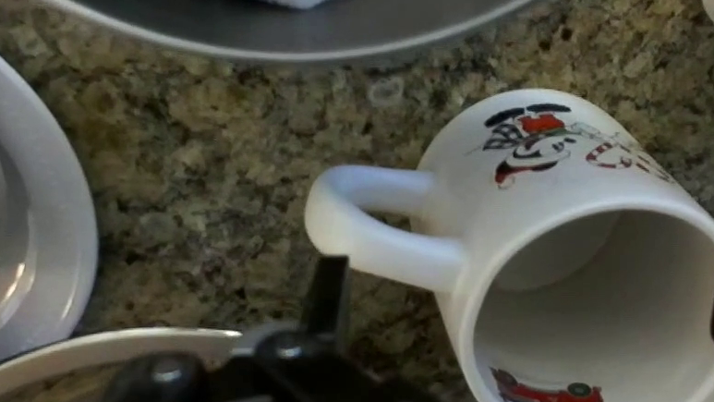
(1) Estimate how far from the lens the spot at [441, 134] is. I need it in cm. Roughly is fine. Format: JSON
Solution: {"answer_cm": 27}
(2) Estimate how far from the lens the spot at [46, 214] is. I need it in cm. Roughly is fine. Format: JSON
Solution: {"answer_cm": 27}
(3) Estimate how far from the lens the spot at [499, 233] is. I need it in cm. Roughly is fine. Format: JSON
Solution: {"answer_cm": 18}
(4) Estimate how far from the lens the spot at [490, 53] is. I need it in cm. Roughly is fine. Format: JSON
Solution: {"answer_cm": 26}
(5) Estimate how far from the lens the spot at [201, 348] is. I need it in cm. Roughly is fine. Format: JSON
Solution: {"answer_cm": 22}
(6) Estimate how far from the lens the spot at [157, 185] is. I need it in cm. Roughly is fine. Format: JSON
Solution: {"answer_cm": 27}
